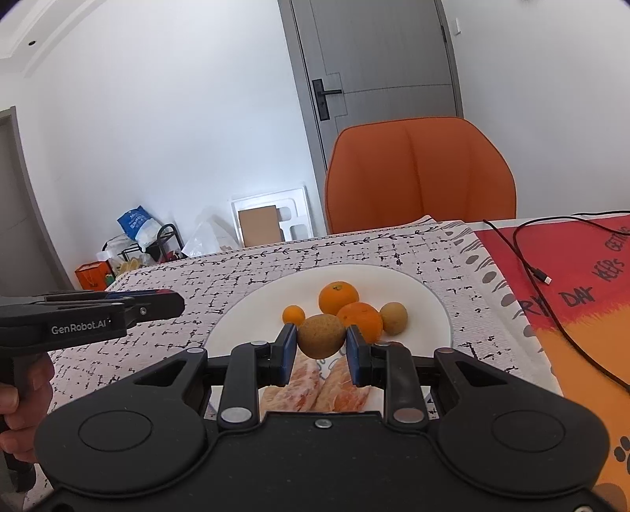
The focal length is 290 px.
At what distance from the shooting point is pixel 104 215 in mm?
1825

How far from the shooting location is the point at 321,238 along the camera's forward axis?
0.477m

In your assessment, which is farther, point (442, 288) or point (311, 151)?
point (311, 151)

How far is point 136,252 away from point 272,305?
197.9 cm

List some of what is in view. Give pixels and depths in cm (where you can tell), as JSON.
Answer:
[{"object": "grey interior door", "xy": [378, 59], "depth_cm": 127.8}, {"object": "rough brown fruit", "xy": [321, 336], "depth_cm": 12.7}, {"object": "small black rack", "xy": [165, 240], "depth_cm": 172.6}, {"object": "table", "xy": [165, 284]}, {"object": "orange upholstered chair", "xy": [421, 173], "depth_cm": 68.5}]

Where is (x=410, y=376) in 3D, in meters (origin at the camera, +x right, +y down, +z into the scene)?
(0.024, 0.032, 0.074)

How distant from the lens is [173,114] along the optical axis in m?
1.482

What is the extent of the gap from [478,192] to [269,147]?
124.4 cm

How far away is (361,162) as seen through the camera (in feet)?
2.133

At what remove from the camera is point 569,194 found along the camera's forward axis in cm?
66.7

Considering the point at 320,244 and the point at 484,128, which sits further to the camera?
the point at 484,128

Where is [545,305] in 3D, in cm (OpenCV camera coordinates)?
(23.2, 4.7, 24.1)

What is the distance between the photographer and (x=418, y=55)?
1.241 m

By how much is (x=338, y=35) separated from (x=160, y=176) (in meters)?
1.400

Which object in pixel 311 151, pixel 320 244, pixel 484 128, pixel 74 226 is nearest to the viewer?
pixel 320 244

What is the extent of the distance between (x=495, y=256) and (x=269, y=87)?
151.3 centimetres

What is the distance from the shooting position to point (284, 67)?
1339 millimetres

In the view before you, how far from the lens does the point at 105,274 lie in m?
1.884
